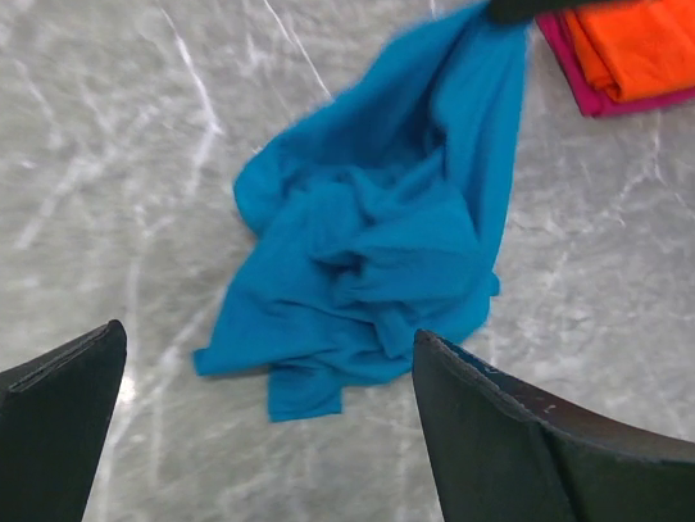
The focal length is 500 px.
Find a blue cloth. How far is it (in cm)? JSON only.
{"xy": [372, 205], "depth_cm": 33.3}
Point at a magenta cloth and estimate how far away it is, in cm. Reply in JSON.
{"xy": [594, 103], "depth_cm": 51.6}
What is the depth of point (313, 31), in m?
0.474
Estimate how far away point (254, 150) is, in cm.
41.8
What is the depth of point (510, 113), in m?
0.317
